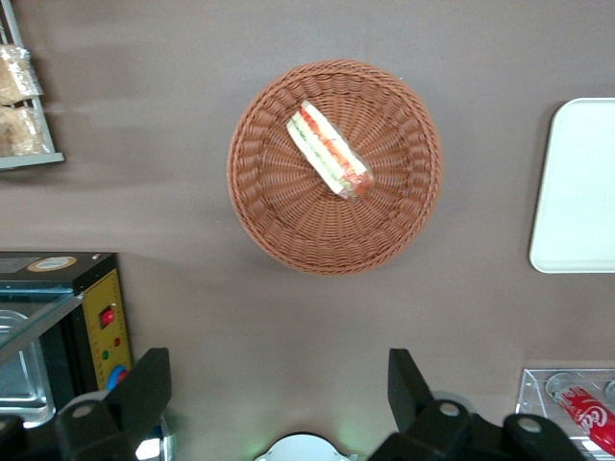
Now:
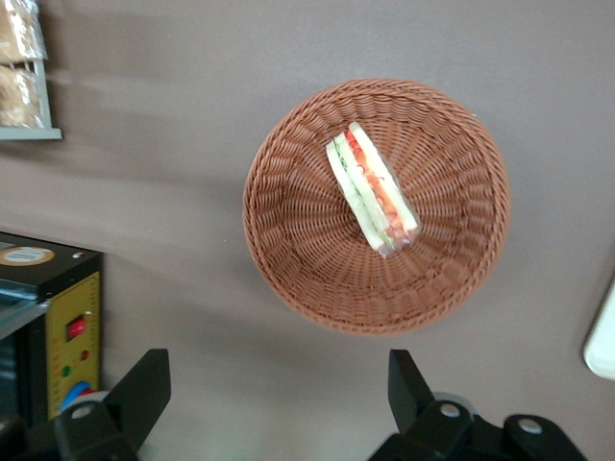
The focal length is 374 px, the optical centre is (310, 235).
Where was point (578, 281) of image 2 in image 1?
[513, 199]
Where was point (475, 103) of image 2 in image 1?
[399, 68]
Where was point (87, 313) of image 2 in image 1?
[113, 305]
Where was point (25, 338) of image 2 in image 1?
[70, 325]
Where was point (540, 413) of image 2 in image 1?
[506, 316]
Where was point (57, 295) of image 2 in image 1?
[88, 288]
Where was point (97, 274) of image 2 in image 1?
[115, 270]
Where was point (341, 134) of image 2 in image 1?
[297, 113]
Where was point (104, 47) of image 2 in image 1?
[87, 77]
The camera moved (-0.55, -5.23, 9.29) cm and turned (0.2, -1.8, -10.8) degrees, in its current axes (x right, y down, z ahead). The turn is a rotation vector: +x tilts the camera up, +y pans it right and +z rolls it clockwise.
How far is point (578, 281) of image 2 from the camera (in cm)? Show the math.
Same point in image 1: (513, 199)
Lens distortion: small
With the camera's turn undone = (513, 199) rotated by (-0.2, 1.8, 10.8) degrees = (531, 240)
Parallax in x = 531 − 578 = -47 px
Pixels from centre = 531 − 310 = 221 px
Depth = (focal length × move right − pixels from centre × move ahead) ÷ parallax = (374 × (-0.55) − 221 × 9.29) ÷ (-47) = (-205.7 − 2053.09) ÷ (-47) = -2258.79 ÷ (-47) = 48.1 cm
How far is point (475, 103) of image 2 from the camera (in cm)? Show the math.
Same point in image 1: (399, 68)
Lens distortion: small
With the camera's turn undone = (399, 68) rotated by (-0.2, 1.8, 10.8) degrees = (441, 89)
Parallax in x = 441 − 475 = -34 px
Pixels from centre = 441 − 310 = 131 px
Depth = (focal length × move right − pixels from centre × move ahead) ÷ parallax = (374 × (-0.55) − 131 × 9.29) ÷ (-34) = (-205.7 − 1216.99) ÷ (-34) = -1422.69 ÷ (-34) = 41.8 cm
